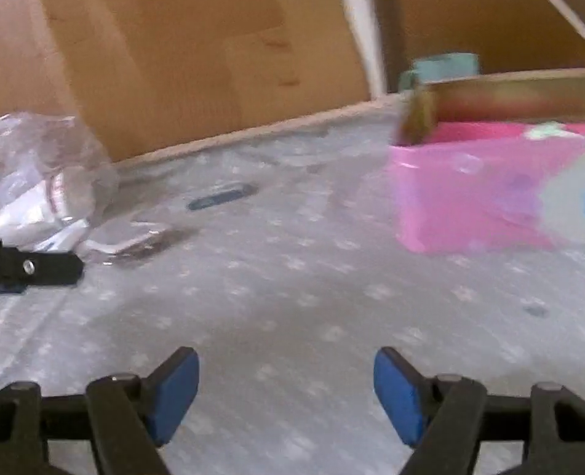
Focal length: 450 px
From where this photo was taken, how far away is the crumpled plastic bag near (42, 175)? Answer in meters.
It's about 0.577 meters away.
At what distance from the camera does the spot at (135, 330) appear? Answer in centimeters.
The spot at (135, 330) sits about 29.0 centimeters away.
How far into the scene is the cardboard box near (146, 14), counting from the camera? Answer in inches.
Around 22.1 inches.
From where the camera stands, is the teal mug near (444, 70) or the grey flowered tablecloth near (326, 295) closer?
It's the grey flowered tablecloth.
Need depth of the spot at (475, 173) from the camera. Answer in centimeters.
Looks like 25.5 centimeters.
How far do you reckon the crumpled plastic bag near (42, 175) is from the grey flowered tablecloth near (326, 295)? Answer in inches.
Estimated: 19.6 inches.
